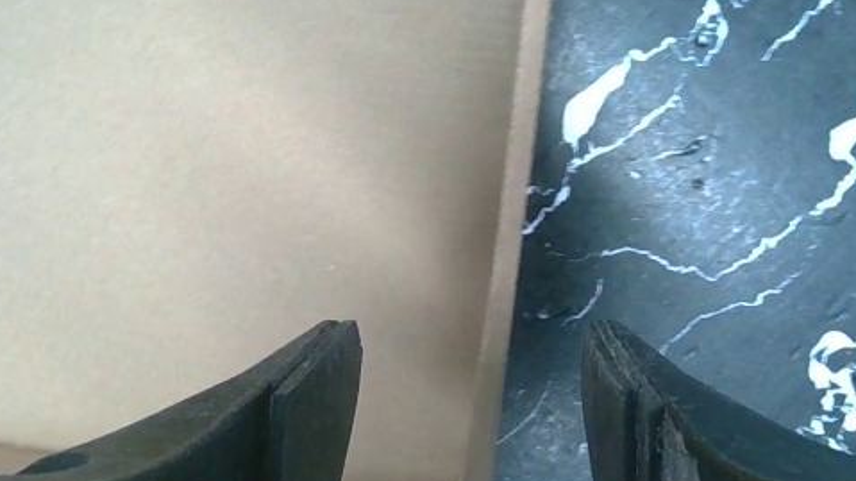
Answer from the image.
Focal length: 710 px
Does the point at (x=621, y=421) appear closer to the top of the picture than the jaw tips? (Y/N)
N
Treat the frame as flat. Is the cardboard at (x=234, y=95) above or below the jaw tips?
above
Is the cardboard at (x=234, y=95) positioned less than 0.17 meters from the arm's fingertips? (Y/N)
Y
